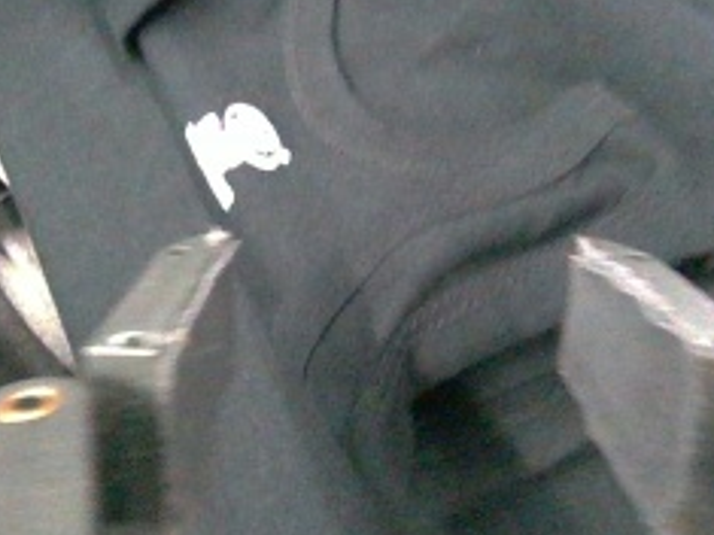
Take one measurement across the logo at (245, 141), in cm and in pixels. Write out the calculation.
Physical span ≈ 2.3 cm
Opposite edges: (201, 171), (272, 124)
Span in the image = √((272 - 201)² + (171 - 124)²) = 85 px
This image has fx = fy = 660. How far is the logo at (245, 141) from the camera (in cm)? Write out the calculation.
Distance = focal length · physical span / span in the image = 660 · 2.3 / 85 = 17.9 cm
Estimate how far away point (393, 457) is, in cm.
11.9
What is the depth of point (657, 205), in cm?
12.8
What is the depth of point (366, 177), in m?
0.17
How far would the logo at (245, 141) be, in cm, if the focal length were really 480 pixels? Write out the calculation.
Distance = focal length · physical span / span in the image = 480 · 2.3 / 85 = 13.0 cm
